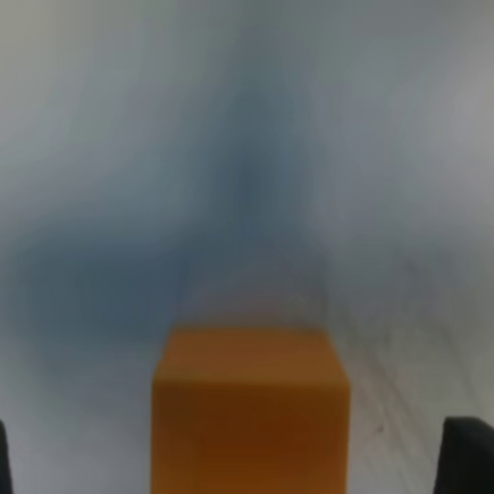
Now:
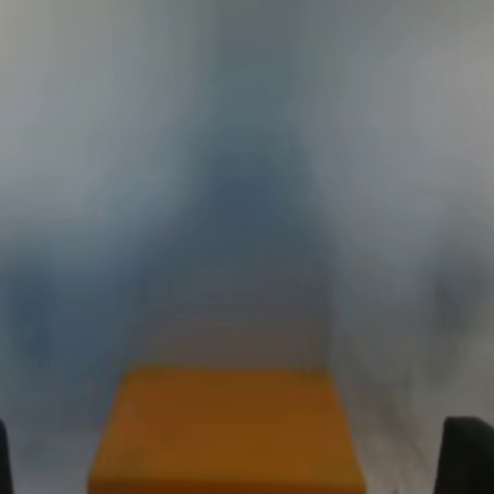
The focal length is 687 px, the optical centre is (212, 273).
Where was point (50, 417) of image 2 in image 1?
[109, 366]
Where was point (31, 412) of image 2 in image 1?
[94, 362]
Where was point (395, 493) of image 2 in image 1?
[380, 428]
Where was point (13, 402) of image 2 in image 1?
[80, 354]
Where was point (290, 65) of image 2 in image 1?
[294, 93]
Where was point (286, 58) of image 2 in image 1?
[292, 88]
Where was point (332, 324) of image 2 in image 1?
[328, 291]
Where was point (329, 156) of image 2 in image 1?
[325, 161]
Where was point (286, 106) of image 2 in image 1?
[292, 123]
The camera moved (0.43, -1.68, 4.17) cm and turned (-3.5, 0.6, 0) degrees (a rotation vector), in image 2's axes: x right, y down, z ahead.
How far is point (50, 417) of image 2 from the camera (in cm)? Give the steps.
In image 1: (109, 366)
Lens distortion: small
Without the rotation = (109, 366) rotated by (3.5, -0.6, 0) degrees = (102, 324)
Disparity in y = 324 - 417 = -93 px
Pixels from centre = 324 - 273 = 51 px
Depth = (focal length × move down - pixels from centre × move ahead) / disparity = (687 × (-1.68) - 51 × 4.17) / (-93) = (-1154.16 - 212.67) / (-93) = -1366.83 / (-93) = 14.7 cm
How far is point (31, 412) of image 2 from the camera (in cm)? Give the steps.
In image 1: (94, 362)
Lens distortion: small
Without the rotation = (94, 362) rotated by (3.5, -0.6, 0) degrees = (87, 320)
Disparity in y = 320 - 412 = -92 px
Pixels from centre = 320 - 273 = 47 px
Depth = (focal length × move down - pixels from centre × move ahead) / disparity = (687 × (-1.68) - 47 × 4.17) / (-92) = (-1154.16 - 195.99) / (-92) = -1350.15 / (-92) = 14.7 cm
